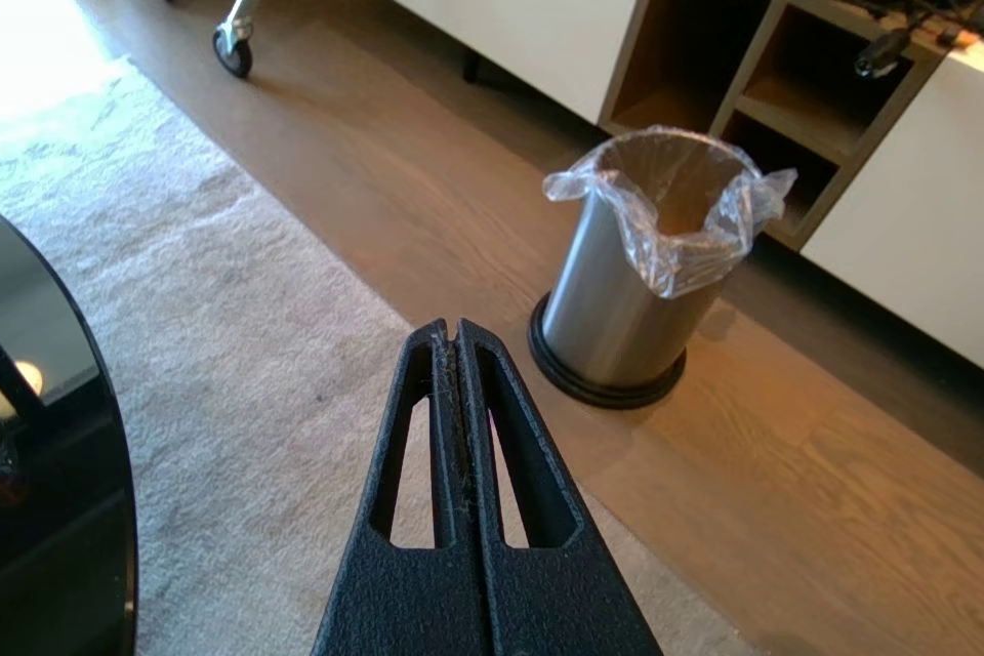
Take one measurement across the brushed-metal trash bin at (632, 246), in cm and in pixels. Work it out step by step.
Physical size ~ 37.1 cm
Endpoints: (551, 379), (701, 134)
Size in the image = sqrt((701 - 551)**2 + (379 - 134)**2) = 287 px
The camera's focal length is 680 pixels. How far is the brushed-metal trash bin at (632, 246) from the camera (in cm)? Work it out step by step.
Distance = focal length * physical size / size in the image = 680 * 37.1 / 287 = 87.9 cm
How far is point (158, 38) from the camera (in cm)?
150.5
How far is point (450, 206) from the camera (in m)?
1.210
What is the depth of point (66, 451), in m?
0.390
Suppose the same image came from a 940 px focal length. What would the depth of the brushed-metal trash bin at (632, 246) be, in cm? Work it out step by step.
Distance = focal length * physical size / size in the image = 940 * 37.1 / 287 = 121.5 cm
